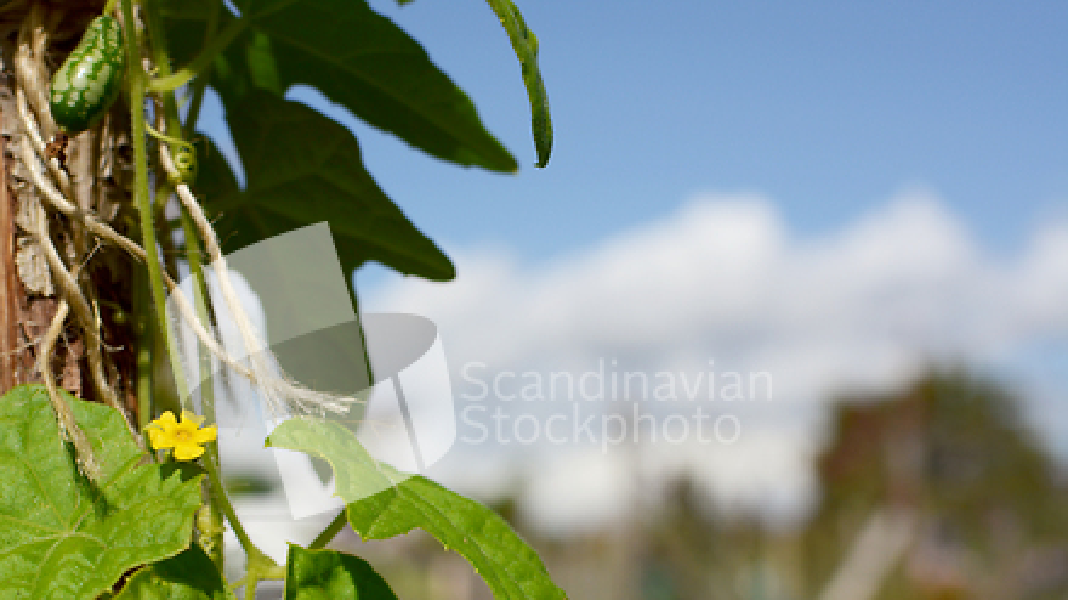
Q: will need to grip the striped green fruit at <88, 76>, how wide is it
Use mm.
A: 10
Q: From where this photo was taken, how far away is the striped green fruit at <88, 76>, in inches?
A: 7.7
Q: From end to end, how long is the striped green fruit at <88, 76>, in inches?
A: 0.8
